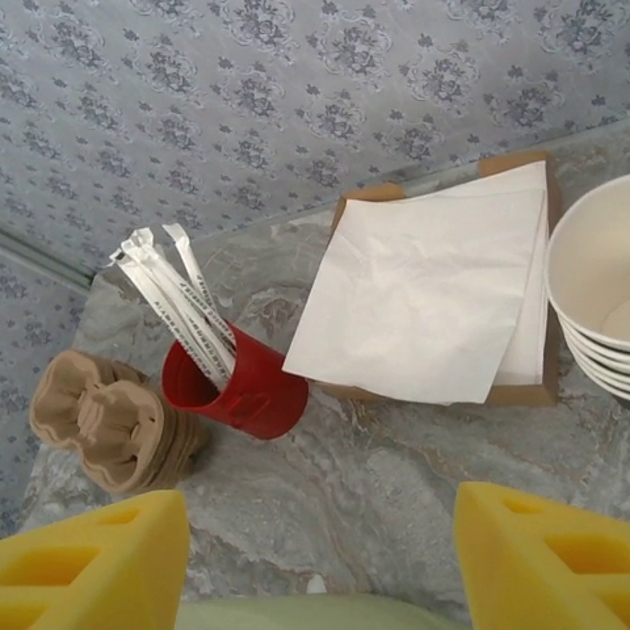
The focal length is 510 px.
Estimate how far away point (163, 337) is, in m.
0.714
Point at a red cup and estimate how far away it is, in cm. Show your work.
Location: (261, 403)
Opposite edges: (221, 421), (252, 337)
Span in the image = √((252 − 221)² + (421 − 337)²) = 90 px
True span ≈ 8.2 cm
Depth = focal length × true span / span in the image = 510 × 8.2 / 90 = 46.5 cm
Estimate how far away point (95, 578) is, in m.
0.062
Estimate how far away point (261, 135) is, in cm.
56.5
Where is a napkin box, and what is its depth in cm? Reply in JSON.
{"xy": [541, 394], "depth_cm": 37.8}
